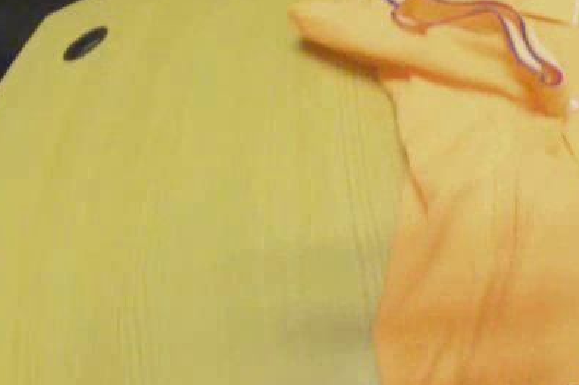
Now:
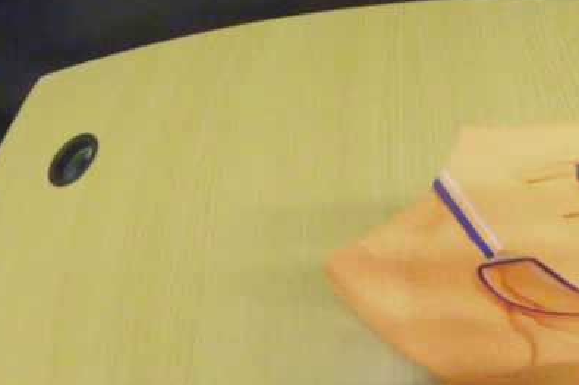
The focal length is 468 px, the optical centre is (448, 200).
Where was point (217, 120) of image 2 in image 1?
[199, 6]
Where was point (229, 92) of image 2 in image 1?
out of view
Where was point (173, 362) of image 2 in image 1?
[146, 141]
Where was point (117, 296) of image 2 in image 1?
[106, 117]
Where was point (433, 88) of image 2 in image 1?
out of view
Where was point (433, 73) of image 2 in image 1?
out of view
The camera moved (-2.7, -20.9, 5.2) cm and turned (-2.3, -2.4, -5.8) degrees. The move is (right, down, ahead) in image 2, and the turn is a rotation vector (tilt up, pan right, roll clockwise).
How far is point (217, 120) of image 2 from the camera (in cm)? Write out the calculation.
Match in image 1: (199, 6)
Lens distortion: too large to triangulate
Depth ≈ 37.6 cm
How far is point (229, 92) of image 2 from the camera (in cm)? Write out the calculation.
Match in image 1: out of view, so can't triangulate
Depth ≈ 39.3 cm
